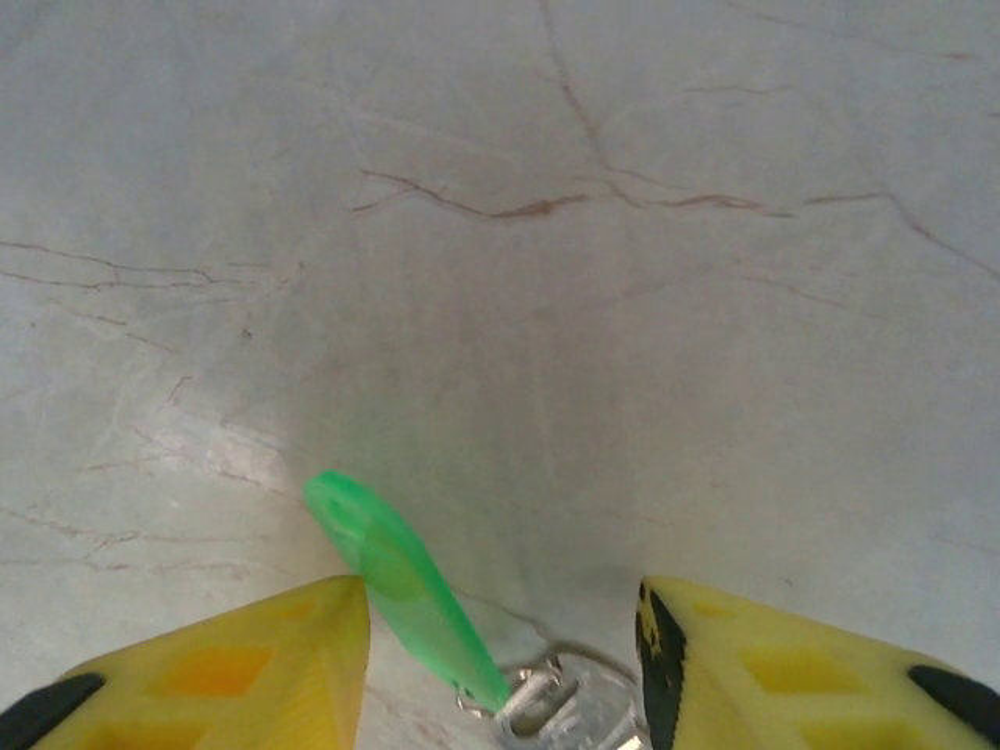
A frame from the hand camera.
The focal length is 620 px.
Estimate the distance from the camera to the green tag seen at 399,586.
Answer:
0.095 m.
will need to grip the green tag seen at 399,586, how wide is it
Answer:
0.012 m.
